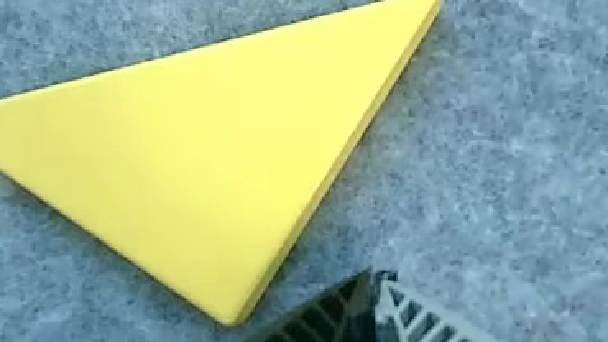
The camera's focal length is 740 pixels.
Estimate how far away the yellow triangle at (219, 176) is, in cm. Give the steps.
Physical size ≈ 4.5 cm
Edge pixels: (187, 52), (253, 308)
Apparent size = √((253 − 187)² + (308 − 52)²) = 264 px
Distance = focal length × physical size ÷ apparent size = 740 × 4.5 ÷ 264 = 12.6 cm
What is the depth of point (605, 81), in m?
0.13
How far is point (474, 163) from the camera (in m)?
0.13
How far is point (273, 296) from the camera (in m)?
0.13
